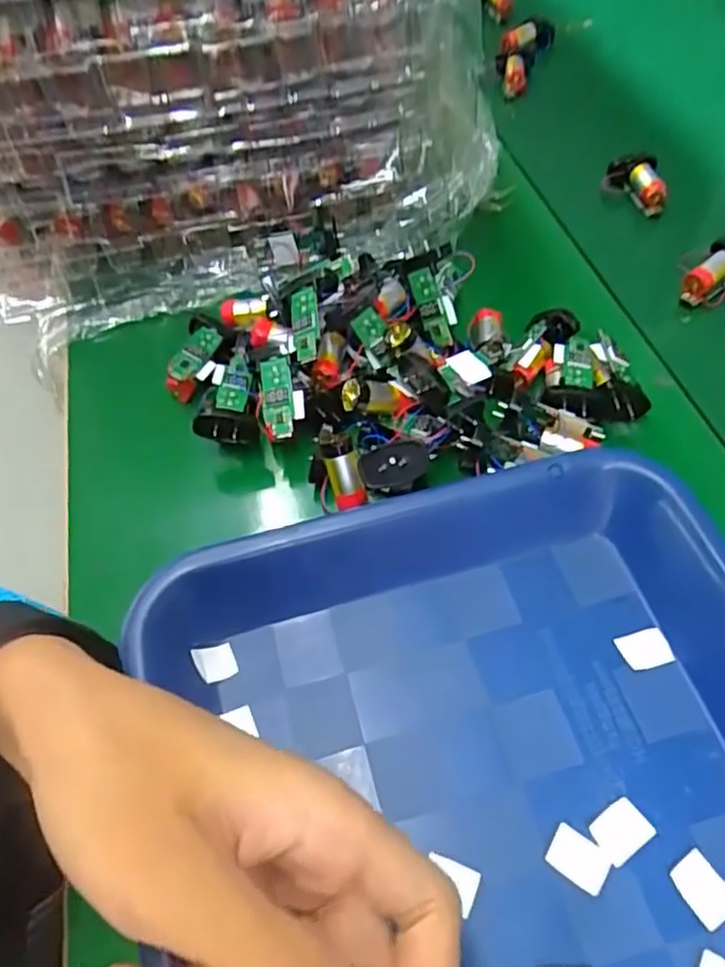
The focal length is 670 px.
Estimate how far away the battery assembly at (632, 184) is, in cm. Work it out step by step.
Edge pixels: (601, 186), (667, 186)
True span ≈ 4.6 cm
Apparent span = 667 - 601 = 66 px
Distance = focal length × true span / apparent span = 670 × 4.6 / 66 = 46.7 cm
